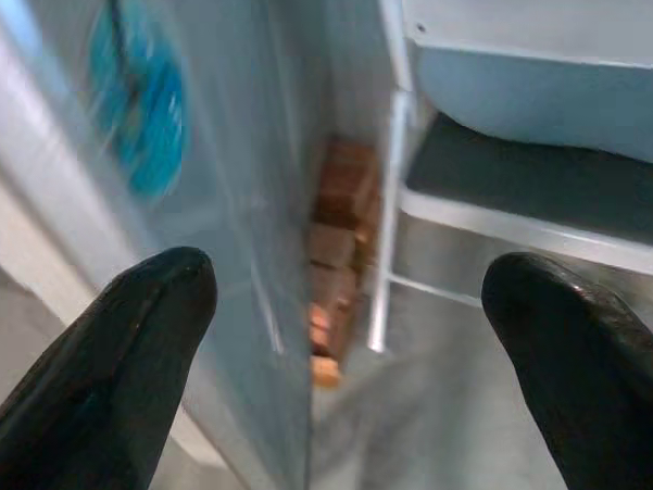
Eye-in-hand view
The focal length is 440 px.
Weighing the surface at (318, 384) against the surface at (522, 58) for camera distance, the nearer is the surface at (522, 58).
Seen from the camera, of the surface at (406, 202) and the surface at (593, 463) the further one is the surface at (406, 202).
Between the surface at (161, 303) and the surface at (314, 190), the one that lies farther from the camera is the surface at (314, 190).
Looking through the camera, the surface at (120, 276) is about 82 mm away.
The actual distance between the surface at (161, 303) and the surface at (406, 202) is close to 485 mm.
